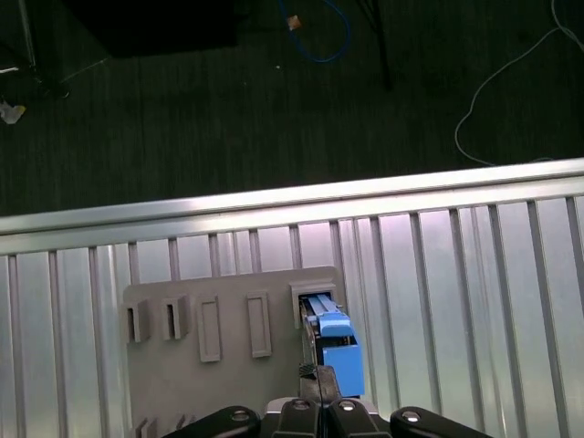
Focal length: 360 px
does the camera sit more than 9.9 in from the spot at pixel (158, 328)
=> yes
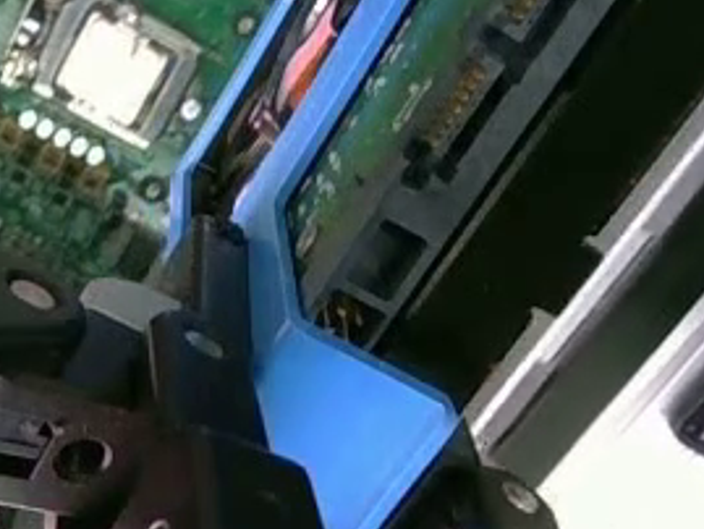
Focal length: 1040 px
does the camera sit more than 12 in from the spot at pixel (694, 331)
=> yes
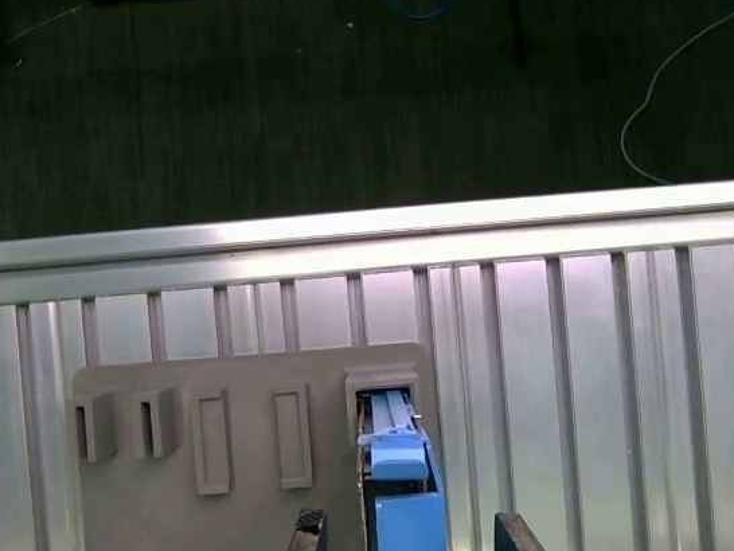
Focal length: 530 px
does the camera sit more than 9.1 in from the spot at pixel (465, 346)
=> yes
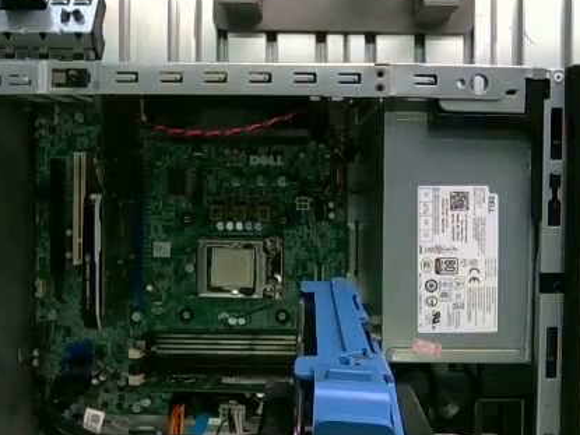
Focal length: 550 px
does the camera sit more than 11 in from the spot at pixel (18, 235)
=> yes
